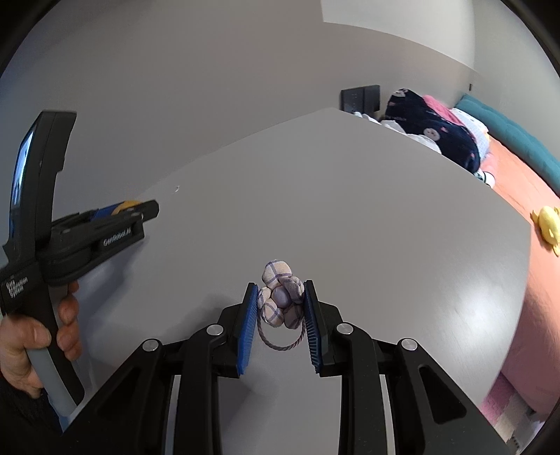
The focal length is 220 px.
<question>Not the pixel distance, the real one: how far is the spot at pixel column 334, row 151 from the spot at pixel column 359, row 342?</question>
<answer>290 millimetres</answer>
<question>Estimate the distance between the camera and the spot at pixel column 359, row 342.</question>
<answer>68 millimetres</answer>
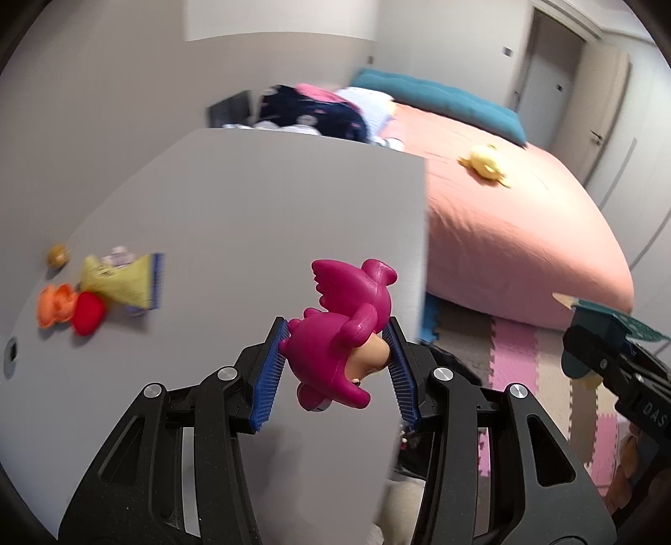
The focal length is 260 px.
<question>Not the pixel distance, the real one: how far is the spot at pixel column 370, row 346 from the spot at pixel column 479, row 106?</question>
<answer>2113 millimetres</answer>
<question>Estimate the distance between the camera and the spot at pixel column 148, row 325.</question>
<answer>182 millimetres</answer>
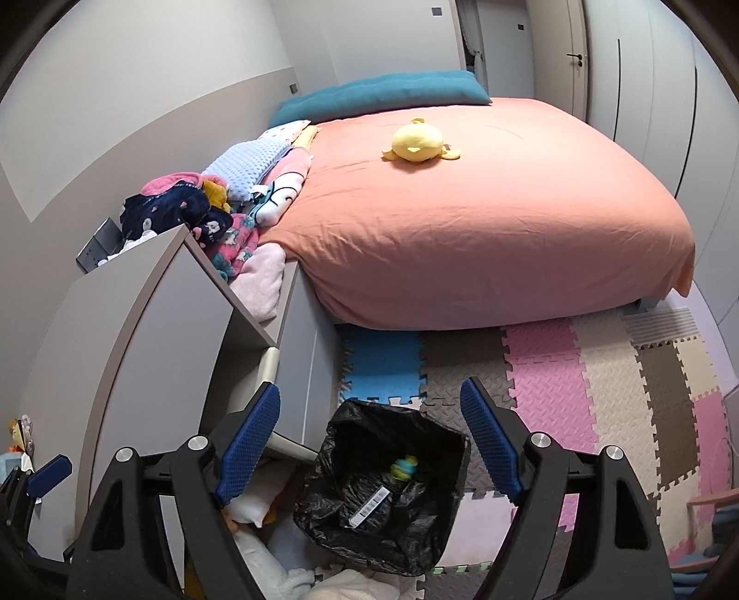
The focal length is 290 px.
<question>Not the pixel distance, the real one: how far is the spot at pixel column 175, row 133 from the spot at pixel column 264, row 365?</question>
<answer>981 millimetres</answer>
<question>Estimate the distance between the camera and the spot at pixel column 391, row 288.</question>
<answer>775 millimetres</answer>
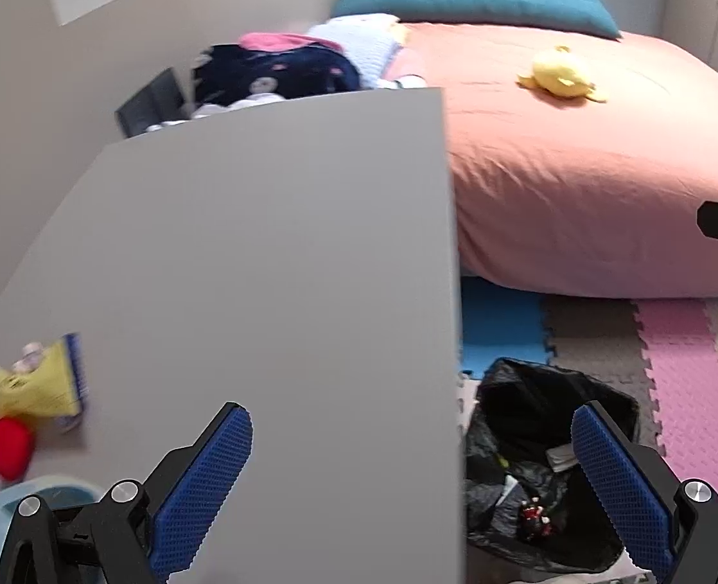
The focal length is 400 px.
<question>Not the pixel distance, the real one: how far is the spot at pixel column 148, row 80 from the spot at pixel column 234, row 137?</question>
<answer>350 millimetres</answer>
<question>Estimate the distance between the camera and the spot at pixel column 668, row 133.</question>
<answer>786 millimetres</answer>
